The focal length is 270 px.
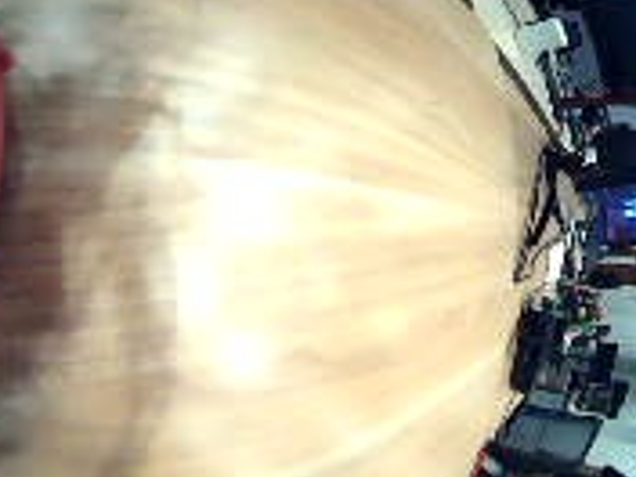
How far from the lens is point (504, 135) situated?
0.266m

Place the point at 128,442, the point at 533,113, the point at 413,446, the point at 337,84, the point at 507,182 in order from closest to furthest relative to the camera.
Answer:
the point at 128,442 → the point at 337,84 → the point at 413,446 → the point at 507,182 → the point at 533,113

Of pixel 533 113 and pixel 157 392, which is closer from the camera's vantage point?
pixel 157 392

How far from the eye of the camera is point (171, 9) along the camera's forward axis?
85 millimetres

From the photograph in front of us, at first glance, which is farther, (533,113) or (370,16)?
(533,113)

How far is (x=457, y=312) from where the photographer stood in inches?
8.13

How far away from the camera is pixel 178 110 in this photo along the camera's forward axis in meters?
0.093

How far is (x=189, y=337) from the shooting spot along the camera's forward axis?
0.098 meters

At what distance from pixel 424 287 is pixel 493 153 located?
17.7cm

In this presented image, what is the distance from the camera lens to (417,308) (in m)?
0.174

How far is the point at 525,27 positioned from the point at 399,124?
69.0cm

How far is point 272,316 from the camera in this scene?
4.63 inches

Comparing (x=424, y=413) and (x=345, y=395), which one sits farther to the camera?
(x=424, y=413)

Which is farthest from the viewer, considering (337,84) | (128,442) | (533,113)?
(533,113)

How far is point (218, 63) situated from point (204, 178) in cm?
5.2

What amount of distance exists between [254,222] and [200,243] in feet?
0.079

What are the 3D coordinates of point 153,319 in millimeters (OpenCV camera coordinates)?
(-62, 31, 91)

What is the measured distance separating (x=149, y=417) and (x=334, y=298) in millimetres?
101

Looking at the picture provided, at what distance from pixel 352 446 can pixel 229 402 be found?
9.6cm

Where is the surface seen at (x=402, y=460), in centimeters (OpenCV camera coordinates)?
(7.2, 18.8, 18.1)

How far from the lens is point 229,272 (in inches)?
4.20

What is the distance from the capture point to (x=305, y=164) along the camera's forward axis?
12.5 centimetres

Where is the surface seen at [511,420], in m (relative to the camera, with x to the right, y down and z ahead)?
(0.785, 0.742, 0.806)
